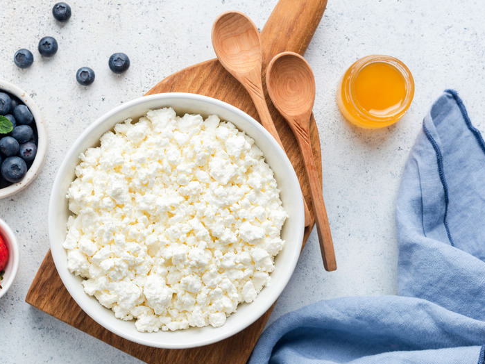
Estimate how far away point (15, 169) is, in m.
0.719
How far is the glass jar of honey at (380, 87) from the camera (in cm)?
75.3
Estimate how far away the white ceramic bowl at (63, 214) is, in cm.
68.6
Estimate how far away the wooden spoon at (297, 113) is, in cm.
71.6
